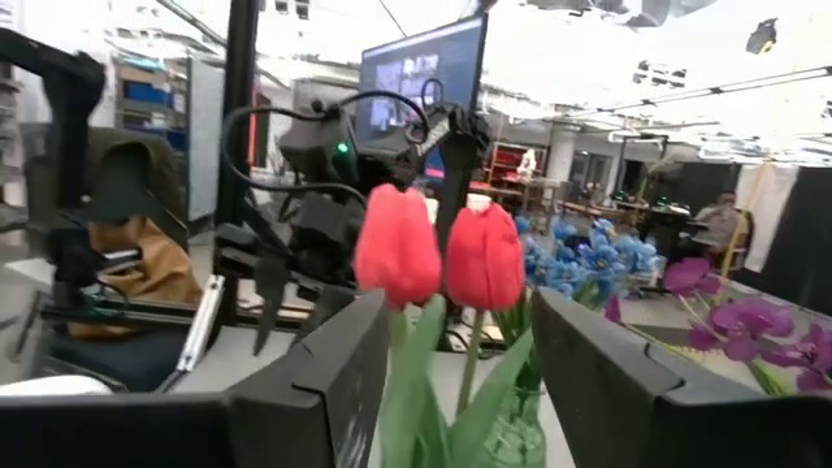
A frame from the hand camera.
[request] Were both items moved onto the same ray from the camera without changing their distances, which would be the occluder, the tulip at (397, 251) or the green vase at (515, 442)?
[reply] the tulip
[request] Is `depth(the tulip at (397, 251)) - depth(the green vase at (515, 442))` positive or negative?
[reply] negative
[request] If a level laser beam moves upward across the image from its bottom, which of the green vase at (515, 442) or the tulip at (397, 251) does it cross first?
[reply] the green vase
